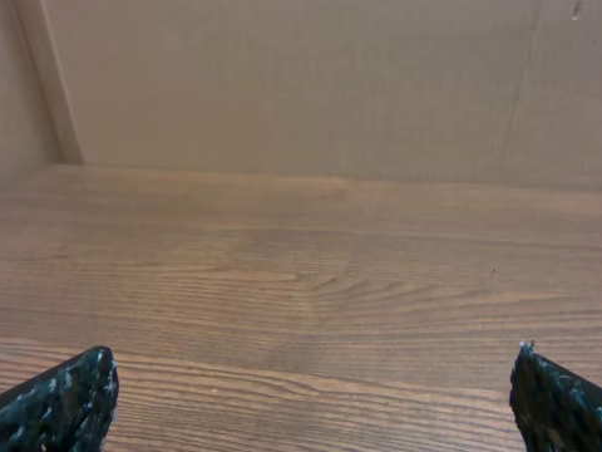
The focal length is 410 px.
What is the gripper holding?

Nothing; it is open and empty.

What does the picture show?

An empty wood-grain surface with a plain brown cardboard-like wall behind it, and two dark gripper fingertips at the lower corners.

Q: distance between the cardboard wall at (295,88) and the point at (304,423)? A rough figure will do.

449 mm

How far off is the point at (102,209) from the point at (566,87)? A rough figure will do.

633 mm

